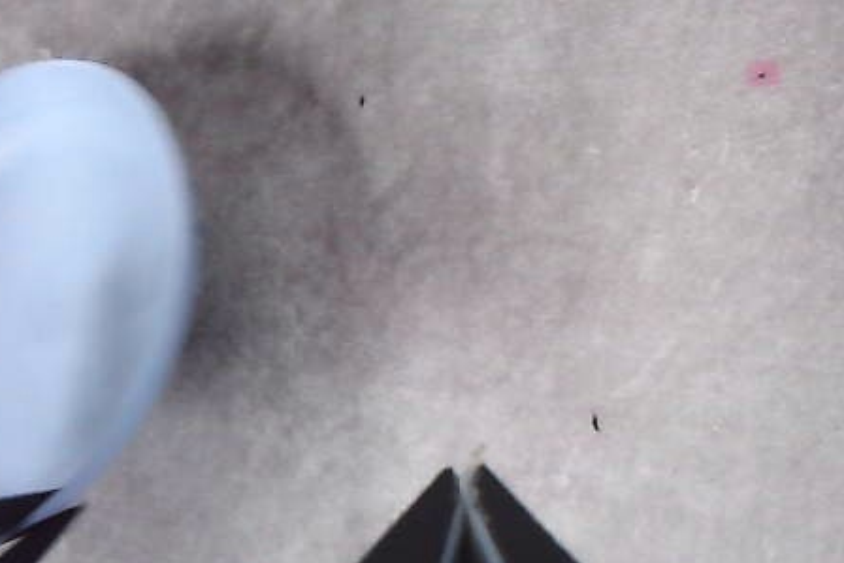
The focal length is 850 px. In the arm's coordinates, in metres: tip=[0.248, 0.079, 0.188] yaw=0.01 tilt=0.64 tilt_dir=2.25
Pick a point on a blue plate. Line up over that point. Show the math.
Blue plate: pixel (14, 281)
Going straight down, the gripper lands at: (681, 457)
Error right in the image ≈ -0.255 m
Error up in the image ≈ 0.067 m
Image right, in the arm's axes = (cos(yaw), sin(yaw)) = (cos(0.01), sin(0.01)) = (1.000, 0.010)
Image up, in the arm's axes = (-sin(yaw), cos(yaw)) = (-0.010, 1.000)
Move = error right * image right + error up * image up = -0.255 * (1.000, 0.010) + 0.067 * (-0.010, 1.000) = (-0.256, 0.064) m
Target = tip + move = (0.248, 0.079) + (-0.256, 0.064) = (-0.008, 0.143) m
Length of the move = sqrt((-0.256)^2 + 0.064^2) = 0.264 m
Already lined up (within 0.02 m)? 0.264 >= 0.02, so no
